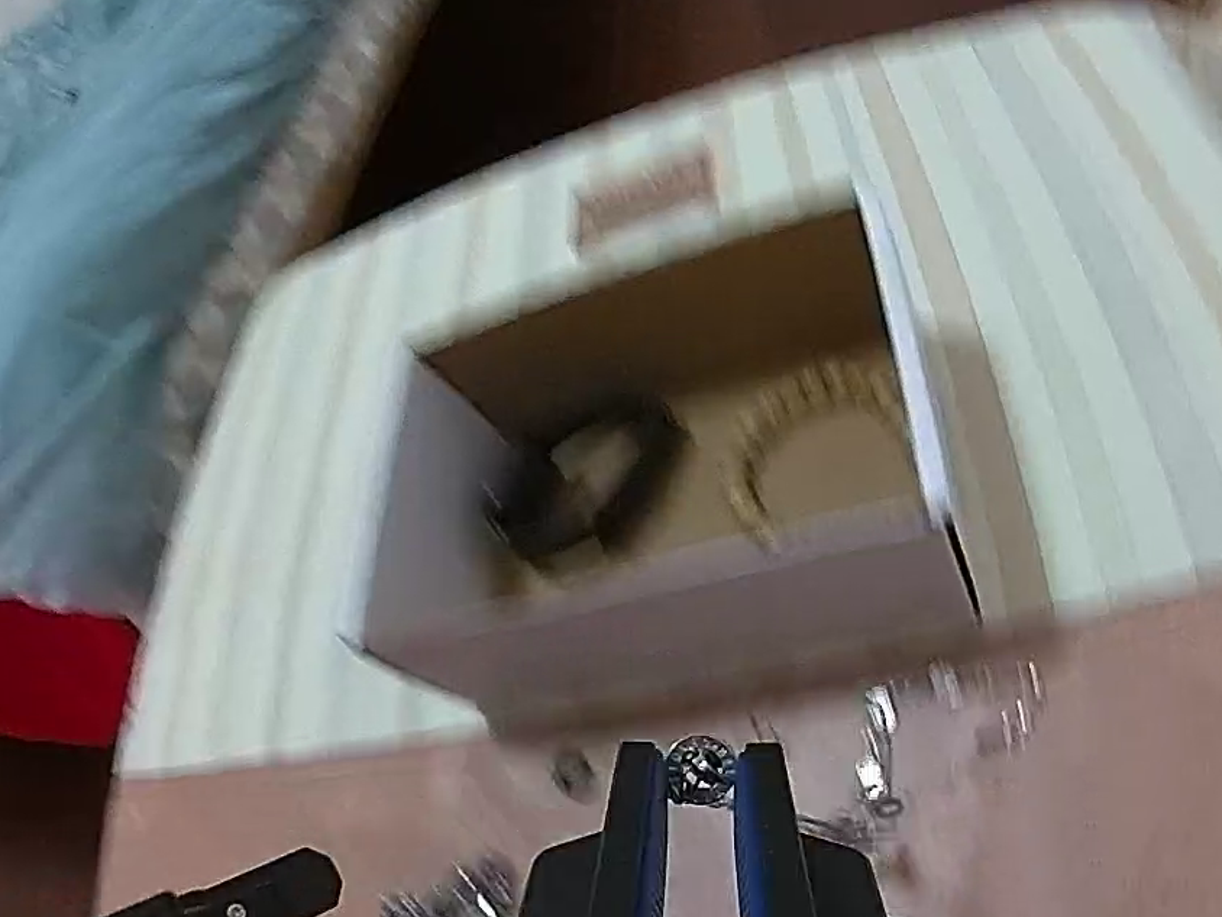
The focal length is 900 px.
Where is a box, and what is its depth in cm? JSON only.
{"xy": [860, 572], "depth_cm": 22.4}
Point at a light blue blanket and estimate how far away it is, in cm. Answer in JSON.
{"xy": [89, 168], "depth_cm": 53.5}
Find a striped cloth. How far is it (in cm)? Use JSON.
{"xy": [1085, 220], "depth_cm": 30.4}
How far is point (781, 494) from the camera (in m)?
0.303
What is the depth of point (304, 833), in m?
0.326
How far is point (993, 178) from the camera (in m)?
0.331
